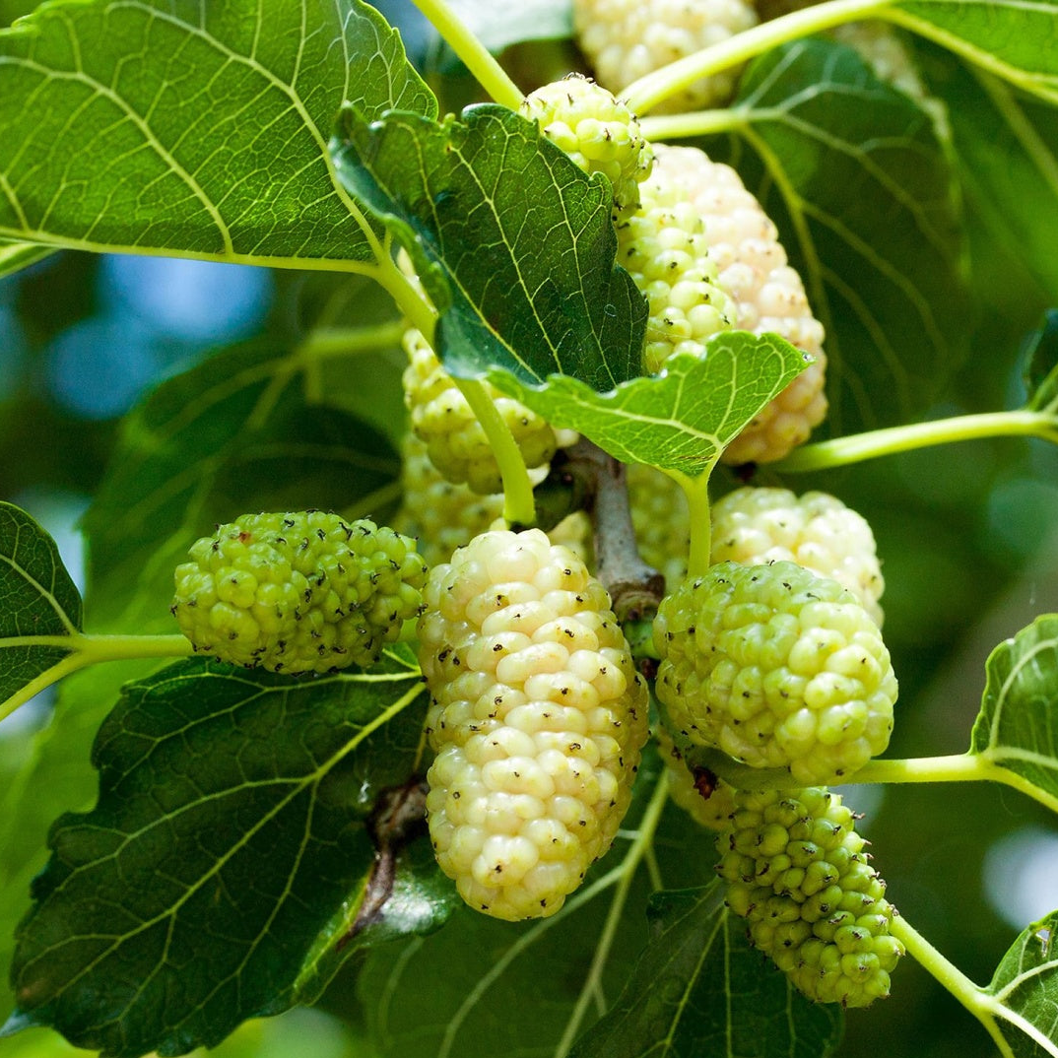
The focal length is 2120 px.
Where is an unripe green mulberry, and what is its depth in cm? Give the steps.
Position in the image: (524, 723)
Edge pixels: (520, 534), (532, 915)
Size in the image = √((532 − 520)² + (915 − 534)²) = 381 px
Actual size ≈ 2.3 cm
Distance = focal length × actual size / size in the image = 2120 × 2.3 / 381 = 12.8 cm
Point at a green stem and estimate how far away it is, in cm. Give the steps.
Position in the image: (473, 396)
Edge pixels: (384, 250), (536, 517)
Size in the image = √((536 − 384)² + (517 − 250)²) = 307 px
Actual size ≈ 2.0 cm
Distance = focal length × actual size / size in the image = 2120 × 2.0 / 307 = 13.8 cm
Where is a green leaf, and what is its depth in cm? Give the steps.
Position in the image: (209, 854)
Edge pixels: (61, 1031), (394, 653)
Size in the image = √((394 − 61)² + (1031 − 653)²) = 504 px
Actual size ≈ 3.5 cm
Distance = focal length × actual size / size in the image = 2120 × 3.5 / 504 = 14.7 cm
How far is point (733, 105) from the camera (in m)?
0.173
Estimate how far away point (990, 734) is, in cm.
13.4
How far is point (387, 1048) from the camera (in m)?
0.175
